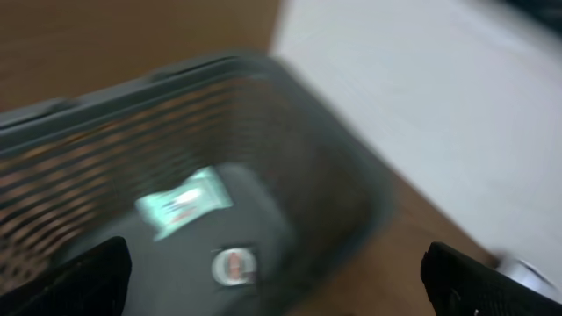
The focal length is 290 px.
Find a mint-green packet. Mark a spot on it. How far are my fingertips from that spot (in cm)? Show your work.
Where the fingertips would meet: at (280, 259), depth ≈ 9.5 cm
Mint-green packet: at (170, 209), depth ≈ 47.9 cm
Forward = object depth − fingertip depth = 47.9 − 9.5 = 38.4 cm
Right of the fingertips ≈ -18.9 cm
Down from the fingertips ≈ 5.2 cm
Straight-line distance = √(forward² + right² + down²) = √(38.4² + (-18.9)² + 5.2²) = 43.1 cm
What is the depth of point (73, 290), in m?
0.07
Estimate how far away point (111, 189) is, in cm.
39.8
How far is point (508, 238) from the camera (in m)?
0.59
